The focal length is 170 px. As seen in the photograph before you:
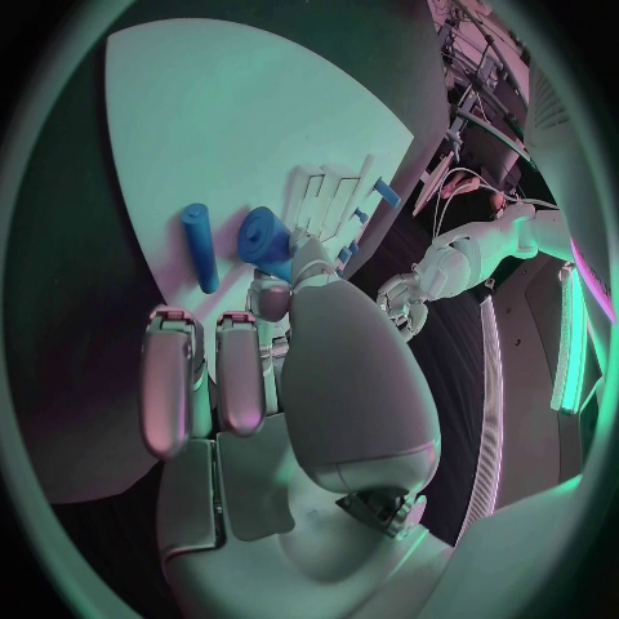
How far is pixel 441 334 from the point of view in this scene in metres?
1.226

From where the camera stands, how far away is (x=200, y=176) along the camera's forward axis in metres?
0.069

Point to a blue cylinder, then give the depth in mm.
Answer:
(199, 244), 79 mm

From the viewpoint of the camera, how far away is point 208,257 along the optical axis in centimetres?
8.9

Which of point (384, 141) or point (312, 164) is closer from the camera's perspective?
point (312, 164)

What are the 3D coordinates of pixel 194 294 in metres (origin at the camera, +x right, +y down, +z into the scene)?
(-0.084, -0.009, 0.115)

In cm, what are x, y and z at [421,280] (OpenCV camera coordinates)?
(24.3, -4.8, 31.4)

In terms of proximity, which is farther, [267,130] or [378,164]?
[378,164]

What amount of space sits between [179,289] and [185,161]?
0.225 feet

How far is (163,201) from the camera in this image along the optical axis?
61mm

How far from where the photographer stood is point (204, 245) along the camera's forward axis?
82mm

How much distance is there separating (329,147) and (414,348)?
3.934 ft

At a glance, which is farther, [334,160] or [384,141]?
[384,141]

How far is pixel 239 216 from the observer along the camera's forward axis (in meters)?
0.106

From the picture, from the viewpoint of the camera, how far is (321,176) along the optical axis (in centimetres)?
12.3

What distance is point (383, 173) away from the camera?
0.233 meters

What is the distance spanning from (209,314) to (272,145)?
12.2cm

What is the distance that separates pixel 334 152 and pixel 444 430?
1.503 m
